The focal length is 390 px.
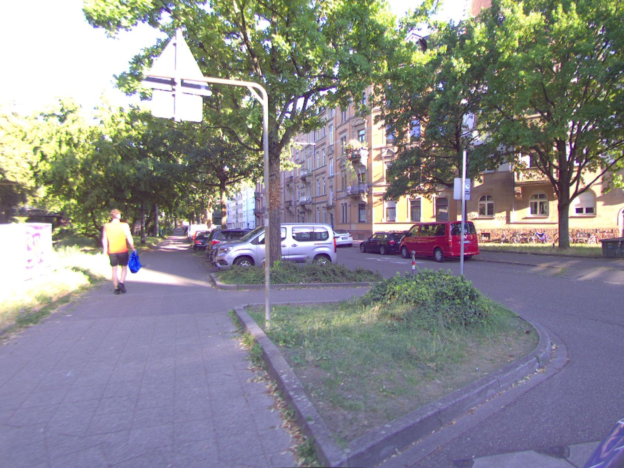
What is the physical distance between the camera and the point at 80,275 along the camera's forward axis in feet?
32.9

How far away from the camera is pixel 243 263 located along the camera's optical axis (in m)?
11.5

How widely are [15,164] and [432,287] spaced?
49936mm

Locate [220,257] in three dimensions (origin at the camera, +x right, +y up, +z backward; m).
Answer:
(-3.00, -0.75, -12.79)

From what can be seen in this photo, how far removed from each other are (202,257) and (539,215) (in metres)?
25.4

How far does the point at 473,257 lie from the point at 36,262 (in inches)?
696

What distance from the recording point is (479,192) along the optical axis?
32.4m

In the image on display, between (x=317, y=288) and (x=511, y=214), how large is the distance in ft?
88.2

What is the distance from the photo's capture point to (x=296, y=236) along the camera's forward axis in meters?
13.5

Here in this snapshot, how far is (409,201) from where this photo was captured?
36.5 m

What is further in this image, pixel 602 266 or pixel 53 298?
pixel 602 266

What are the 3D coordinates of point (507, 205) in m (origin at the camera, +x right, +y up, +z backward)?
(15.92, 2.23, -31.11)

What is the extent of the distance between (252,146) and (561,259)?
13.8 metres

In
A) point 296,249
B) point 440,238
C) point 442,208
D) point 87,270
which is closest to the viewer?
point 87,270

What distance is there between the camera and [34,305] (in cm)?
646

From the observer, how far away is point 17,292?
6.94 m

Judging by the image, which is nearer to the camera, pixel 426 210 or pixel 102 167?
pixel 102 167

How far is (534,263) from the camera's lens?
52.1ft

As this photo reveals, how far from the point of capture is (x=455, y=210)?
33947 mm

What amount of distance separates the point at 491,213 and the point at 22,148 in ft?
108

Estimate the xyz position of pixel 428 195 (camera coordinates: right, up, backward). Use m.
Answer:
(9.57, 3.02, -31.66)

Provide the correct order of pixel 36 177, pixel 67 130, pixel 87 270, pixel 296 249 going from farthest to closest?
pixel 36 177, pixel 67 130, pixel 296 249, pixel 87 270

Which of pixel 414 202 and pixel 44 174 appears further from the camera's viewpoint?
pixel 414 202
